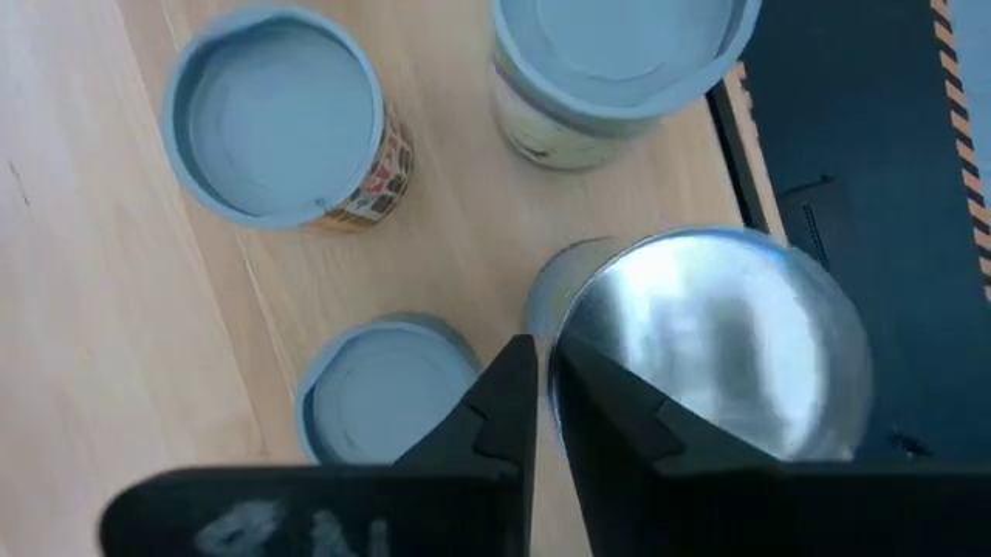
Which way is the shiny silver can at [699, 348] from the fingertips, left or right, and how far?
Right 3.3 cm
